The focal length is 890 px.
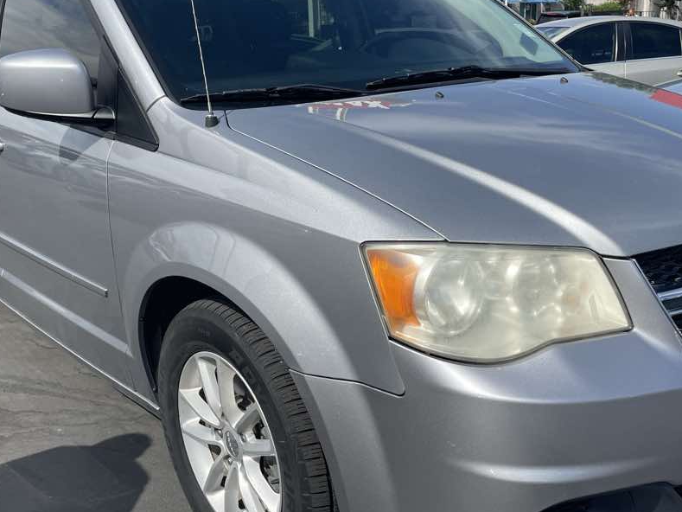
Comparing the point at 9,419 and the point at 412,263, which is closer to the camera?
the point at 412,263

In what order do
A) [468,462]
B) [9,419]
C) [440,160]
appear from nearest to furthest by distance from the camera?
[468,462], [440,160], [9,419]

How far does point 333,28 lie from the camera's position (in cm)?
311

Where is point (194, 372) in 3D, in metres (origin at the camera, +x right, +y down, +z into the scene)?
(-0.41, 0.32, 2.48)

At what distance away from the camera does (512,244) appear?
6.19 feet

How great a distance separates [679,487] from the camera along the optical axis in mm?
1969

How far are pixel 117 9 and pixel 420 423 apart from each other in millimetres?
1671

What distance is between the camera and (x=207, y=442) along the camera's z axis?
252cm

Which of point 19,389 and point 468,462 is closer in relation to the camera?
point 468,462

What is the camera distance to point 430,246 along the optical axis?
1.88m

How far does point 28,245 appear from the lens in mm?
3304

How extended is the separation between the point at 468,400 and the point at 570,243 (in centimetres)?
41

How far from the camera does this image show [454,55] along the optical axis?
319cm

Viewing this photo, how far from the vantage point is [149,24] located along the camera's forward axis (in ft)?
8.99

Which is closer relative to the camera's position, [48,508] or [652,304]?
[652,304]

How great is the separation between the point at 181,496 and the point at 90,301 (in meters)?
0.71

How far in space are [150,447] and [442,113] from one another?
1.69 metres

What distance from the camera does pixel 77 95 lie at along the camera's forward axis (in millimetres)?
2637

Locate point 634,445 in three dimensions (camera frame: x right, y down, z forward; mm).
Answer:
(612, 395, 1824)

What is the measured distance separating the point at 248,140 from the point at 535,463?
3.56 feet

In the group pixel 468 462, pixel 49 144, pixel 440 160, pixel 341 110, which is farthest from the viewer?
pixel 49 144

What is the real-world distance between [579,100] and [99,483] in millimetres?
2046

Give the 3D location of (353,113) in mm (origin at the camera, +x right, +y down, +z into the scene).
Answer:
(35, -398, 2485)
